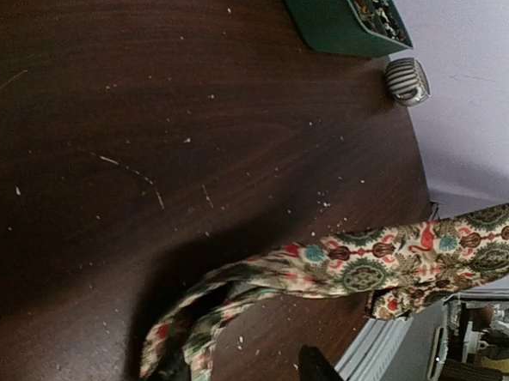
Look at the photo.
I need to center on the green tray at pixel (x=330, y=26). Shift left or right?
Right
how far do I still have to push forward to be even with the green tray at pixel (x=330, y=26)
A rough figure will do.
28 cm
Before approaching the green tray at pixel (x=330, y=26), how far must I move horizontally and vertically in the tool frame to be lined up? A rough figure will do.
Right by 10 cm, then up by 17 cm
